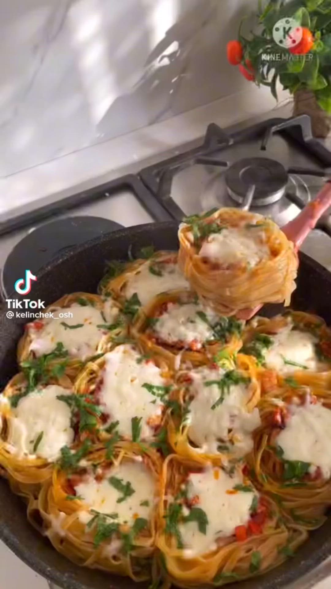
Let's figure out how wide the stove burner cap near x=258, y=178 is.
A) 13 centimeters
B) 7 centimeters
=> B
